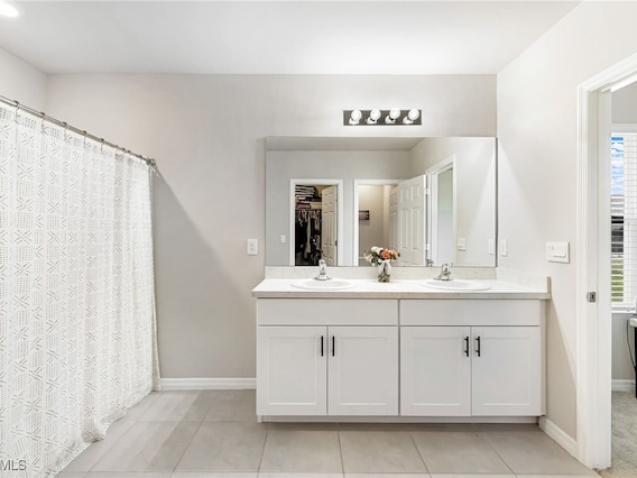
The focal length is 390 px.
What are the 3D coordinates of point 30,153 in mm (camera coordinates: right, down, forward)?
(-1254, -374, 1663)

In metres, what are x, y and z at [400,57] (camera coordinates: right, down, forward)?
(0.56, -1.24, 2.68)

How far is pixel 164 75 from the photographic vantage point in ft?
9.60

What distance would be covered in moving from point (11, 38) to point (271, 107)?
169cm

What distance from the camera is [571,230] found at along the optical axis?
2.13 meters

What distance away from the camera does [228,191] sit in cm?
295

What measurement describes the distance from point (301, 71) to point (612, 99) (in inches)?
93.1

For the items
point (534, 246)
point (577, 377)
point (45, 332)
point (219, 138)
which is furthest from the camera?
point (219, 138)

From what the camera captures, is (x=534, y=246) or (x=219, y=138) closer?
(x=534, y=246)

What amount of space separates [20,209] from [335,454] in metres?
1.92

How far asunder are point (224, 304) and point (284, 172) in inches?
43.4

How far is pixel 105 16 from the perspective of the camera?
2153 millimetres

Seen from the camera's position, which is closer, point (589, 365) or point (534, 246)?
point (589, 365)

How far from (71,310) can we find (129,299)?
0.60m

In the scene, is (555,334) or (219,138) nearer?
(555,334)

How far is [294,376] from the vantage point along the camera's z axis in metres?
2.30

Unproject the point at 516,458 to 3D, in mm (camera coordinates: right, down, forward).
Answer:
(1042, 1156, 2088)

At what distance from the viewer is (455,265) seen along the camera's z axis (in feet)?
9.67

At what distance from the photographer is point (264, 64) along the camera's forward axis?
9.07ft

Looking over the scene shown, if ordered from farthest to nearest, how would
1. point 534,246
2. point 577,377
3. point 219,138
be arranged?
1. point 219,138
2. point 534,246
3. point 577,377

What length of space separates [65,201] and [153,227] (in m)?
1.04

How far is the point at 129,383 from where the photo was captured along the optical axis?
2.56m

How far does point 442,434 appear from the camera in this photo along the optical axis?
7.65 feet
